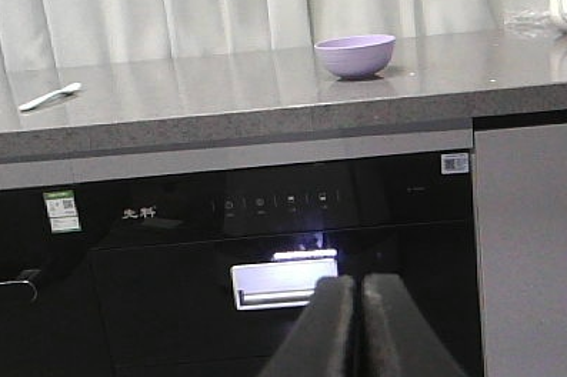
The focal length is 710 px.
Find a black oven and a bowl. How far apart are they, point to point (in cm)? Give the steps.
Black oven: pixel (90, 319), depth ≈ 111.3 cm
Bowl: pixel (356, 57), depth ≈ 109.9 cm
Difference in the image plane ≈ 57.8 cm
Depth difference = 111.3 - 109.9 = 1.4 cm
Total distance = √(difference in the image plane² + depth difference²) = √(57.8² + 1.4²) = 57.8 cm
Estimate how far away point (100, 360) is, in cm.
113.4
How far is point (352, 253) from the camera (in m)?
1.07
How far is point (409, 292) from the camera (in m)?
1.09
